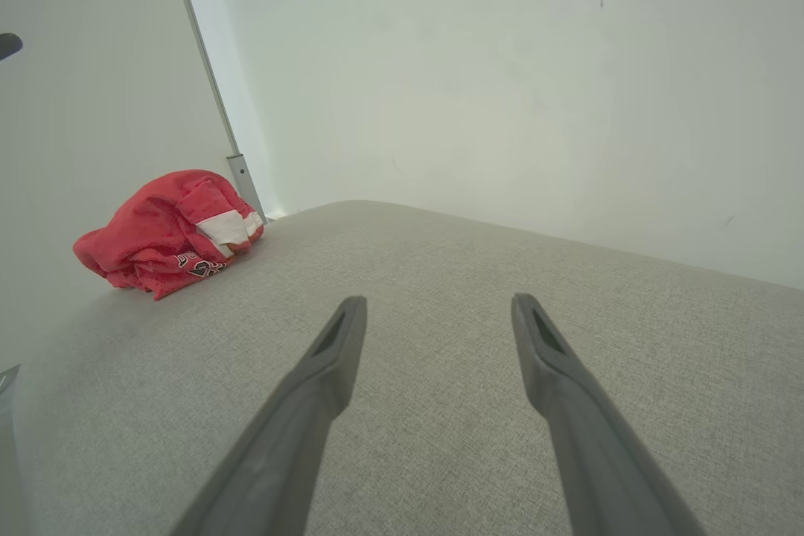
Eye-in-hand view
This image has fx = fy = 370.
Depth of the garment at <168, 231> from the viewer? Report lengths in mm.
approx. 380 millimetres

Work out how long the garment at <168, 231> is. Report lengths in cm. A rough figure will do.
approx. 17 centimetres

